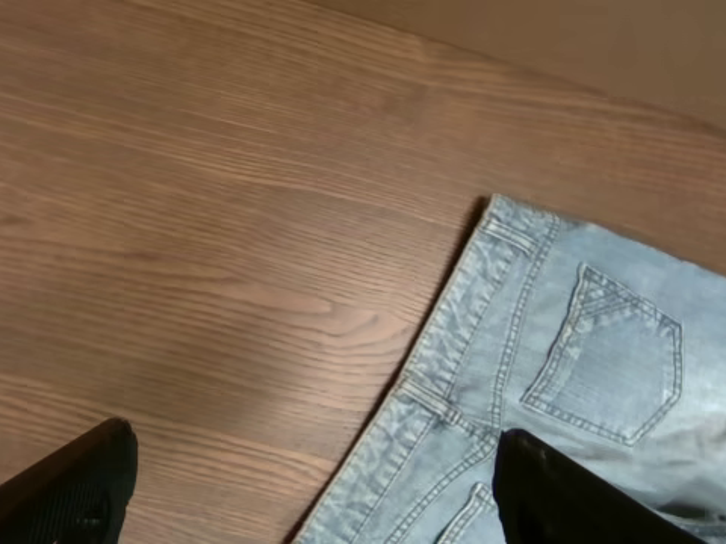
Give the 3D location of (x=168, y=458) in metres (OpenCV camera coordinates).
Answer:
(-0.150, 0.145, 0.367)

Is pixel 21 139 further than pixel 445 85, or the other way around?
pixel 445 85

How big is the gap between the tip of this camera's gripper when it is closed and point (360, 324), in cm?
31.4

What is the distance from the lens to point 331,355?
15.75 inches

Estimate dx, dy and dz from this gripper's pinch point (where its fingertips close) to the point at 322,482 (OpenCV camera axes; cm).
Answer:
(-2.3, 13.3, 29.2)

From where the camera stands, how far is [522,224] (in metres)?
0.44

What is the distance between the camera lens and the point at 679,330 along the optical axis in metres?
0.46

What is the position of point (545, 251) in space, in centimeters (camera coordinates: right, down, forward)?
(15.8, -1.8, 44.5)

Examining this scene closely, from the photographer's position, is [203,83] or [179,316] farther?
[203,83]

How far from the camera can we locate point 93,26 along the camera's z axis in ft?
1.31

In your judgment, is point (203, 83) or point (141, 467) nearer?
point (141, 467)

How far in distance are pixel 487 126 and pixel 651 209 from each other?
16.9 cm

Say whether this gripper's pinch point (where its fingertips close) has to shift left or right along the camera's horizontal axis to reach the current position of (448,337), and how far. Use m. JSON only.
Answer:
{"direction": "right", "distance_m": 0.080}

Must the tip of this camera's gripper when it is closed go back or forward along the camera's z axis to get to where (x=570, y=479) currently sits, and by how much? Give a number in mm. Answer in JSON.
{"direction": "back", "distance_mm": 21}

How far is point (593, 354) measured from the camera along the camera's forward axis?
44.1 cm

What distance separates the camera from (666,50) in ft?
1.30

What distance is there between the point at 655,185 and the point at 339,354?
0.33 m

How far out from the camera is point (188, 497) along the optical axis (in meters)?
0.37

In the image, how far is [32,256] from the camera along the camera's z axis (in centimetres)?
36.6

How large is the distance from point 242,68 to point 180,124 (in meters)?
0.07

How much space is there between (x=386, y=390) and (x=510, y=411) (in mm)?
107

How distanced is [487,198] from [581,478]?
15.29 inches

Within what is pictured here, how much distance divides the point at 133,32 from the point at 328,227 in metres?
0.24

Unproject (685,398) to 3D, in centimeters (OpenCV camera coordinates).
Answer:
(28.1, 11.0, 45.1)

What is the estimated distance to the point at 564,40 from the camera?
0.41 metres
